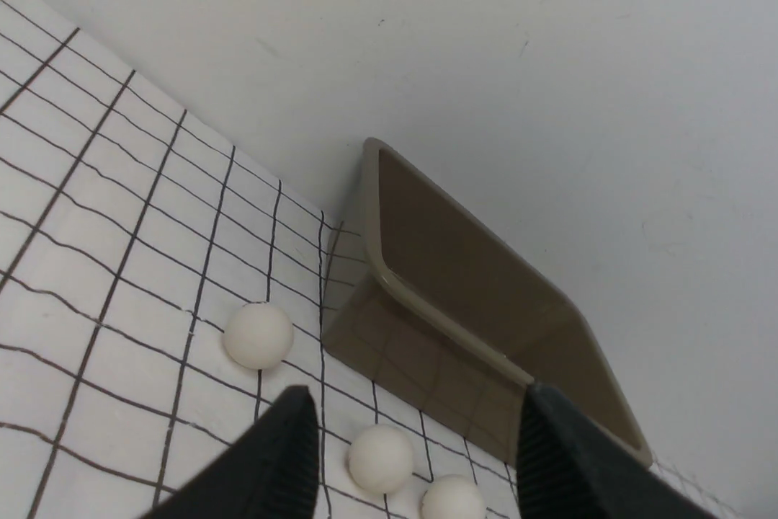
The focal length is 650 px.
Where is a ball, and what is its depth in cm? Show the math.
Position in the image: (260, 330)
Edge pixels: (222, 336), (292, 336)
Span in pixels = 292 - 222 = 70 px
Physical span ≈ 3.9 cm
Depth = focal length * physical span / span in pixels = 650 * 3.9 / 70 = 36.2 cm
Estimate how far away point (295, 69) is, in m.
0.532
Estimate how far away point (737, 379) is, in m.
0.776
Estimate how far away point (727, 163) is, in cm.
60.6
